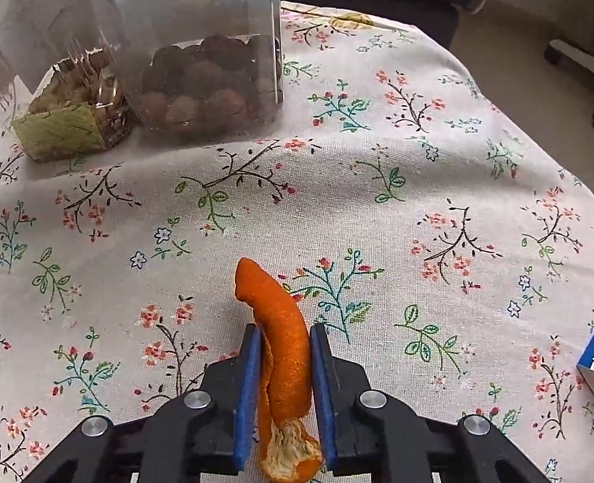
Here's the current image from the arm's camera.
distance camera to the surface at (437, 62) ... 23.4 cm
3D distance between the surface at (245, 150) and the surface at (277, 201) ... 3.2 cm
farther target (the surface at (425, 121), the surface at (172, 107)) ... the surface at (425, 121)
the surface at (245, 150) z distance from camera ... 17.0 cm
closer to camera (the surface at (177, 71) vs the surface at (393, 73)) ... the surface at (177, 71)
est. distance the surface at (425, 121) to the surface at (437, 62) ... 8.2 cm
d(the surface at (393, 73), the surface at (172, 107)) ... 15.4 cm
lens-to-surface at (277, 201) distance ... 17.2 cm
